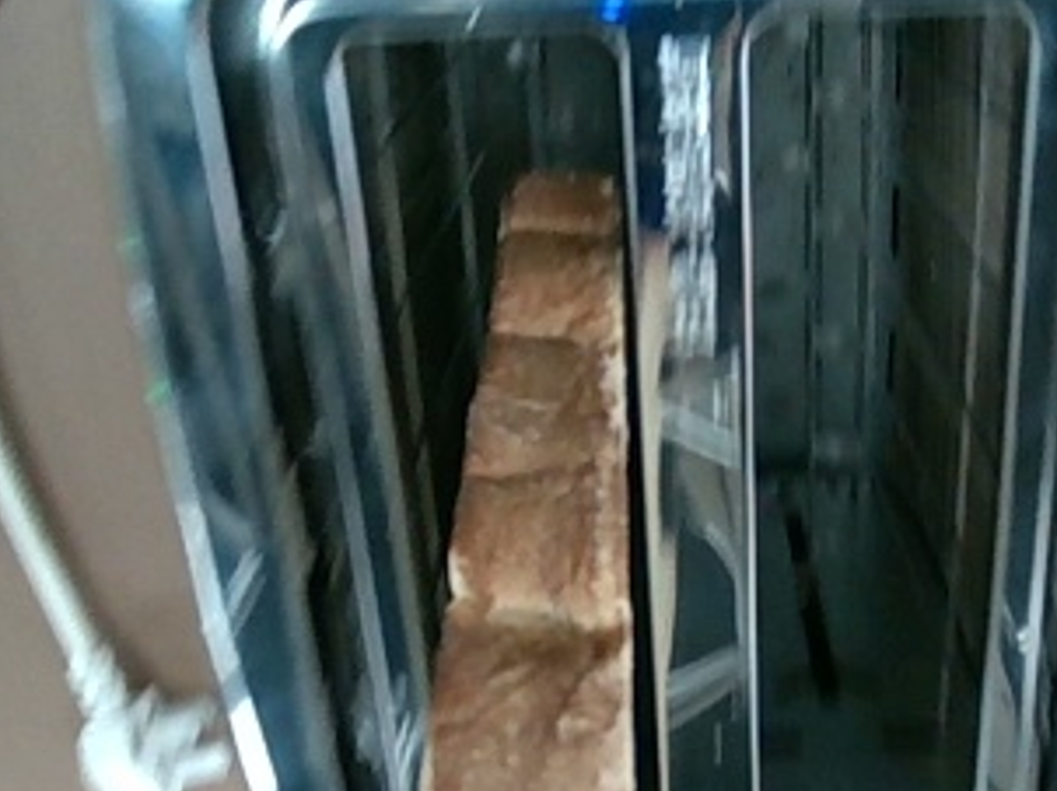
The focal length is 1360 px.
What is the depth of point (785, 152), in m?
0.179
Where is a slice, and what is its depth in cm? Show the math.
Pixel: (544, 645)
Edge pixels: (428, 740), (631, 740)
Apparent span = 631 - 428 = 203 px
Actual span ≈ 2.0 cm
Distance = focal length * actual span / apparent span = 1360 * 2.0 / 203 = 13.4 cm
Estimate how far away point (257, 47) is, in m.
0.172
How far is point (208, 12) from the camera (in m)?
0.168
